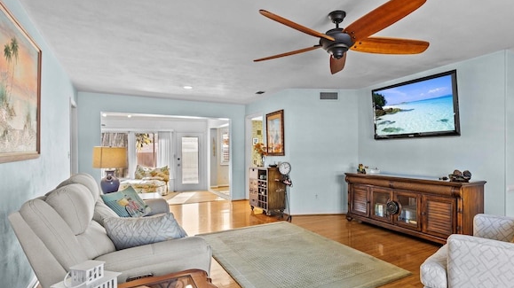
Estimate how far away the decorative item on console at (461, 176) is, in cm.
376.2
